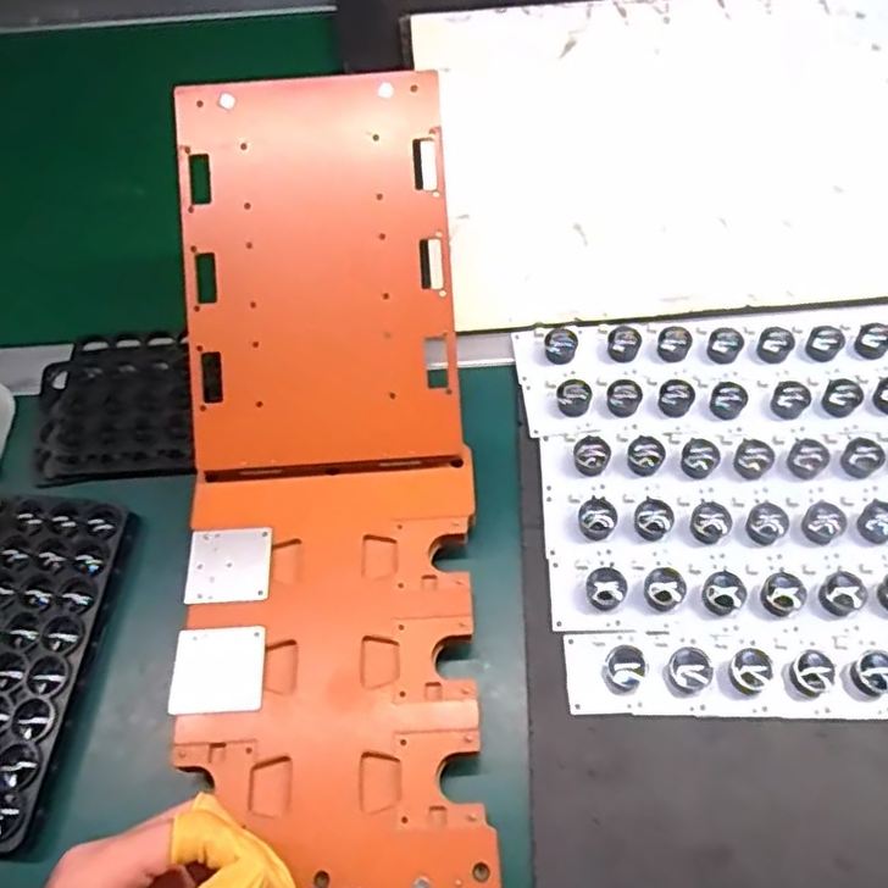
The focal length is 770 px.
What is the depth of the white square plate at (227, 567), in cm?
44.5
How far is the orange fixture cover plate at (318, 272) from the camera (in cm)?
46.4
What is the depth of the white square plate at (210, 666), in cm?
41.7
